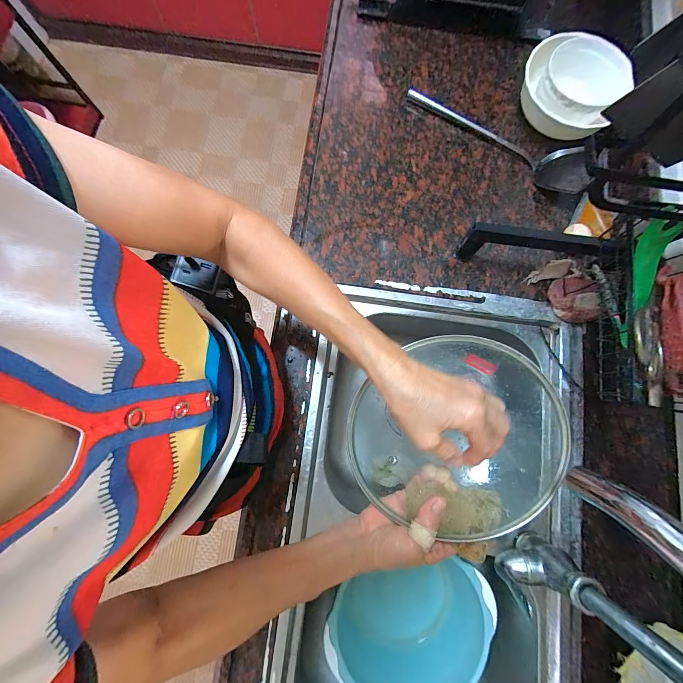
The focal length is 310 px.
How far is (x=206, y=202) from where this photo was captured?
0.253 m

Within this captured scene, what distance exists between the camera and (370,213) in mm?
567

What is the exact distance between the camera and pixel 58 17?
51.31 inches

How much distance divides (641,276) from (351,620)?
2.351 ft

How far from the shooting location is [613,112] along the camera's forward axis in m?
0.288

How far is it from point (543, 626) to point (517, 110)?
871 mm

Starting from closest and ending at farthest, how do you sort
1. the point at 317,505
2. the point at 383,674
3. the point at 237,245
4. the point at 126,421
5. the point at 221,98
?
the point at 126,421 → the point at 237,245 → the point at 317,505 → the point at 383,674 → the point at 221,98

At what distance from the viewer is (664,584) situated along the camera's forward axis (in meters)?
0.406

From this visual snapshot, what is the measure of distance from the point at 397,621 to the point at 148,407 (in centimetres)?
63.8

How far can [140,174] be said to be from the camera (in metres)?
0.213

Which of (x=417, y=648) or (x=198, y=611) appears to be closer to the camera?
(x=198, y=611)

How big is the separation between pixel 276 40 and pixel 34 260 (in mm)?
1967

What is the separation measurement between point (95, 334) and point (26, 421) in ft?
0.175

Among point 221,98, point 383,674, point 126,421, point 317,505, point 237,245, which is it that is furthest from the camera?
point 221,98

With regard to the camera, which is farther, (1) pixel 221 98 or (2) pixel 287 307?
(1) pixel 221 98

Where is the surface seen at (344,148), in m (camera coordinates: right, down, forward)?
(0.005, -0.366, 0.589)

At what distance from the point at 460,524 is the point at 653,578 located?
35.0 centimetres

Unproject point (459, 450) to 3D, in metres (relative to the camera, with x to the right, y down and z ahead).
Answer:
(0.105, 0.097, 0.277)

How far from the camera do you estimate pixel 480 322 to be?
0.546m

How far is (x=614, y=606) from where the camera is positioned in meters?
0.323

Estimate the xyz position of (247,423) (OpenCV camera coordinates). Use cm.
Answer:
(-10.3, 9.0, 34.0)

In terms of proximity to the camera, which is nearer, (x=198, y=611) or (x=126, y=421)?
(x=126, y=421)

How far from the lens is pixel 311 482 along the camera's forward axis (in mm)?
493
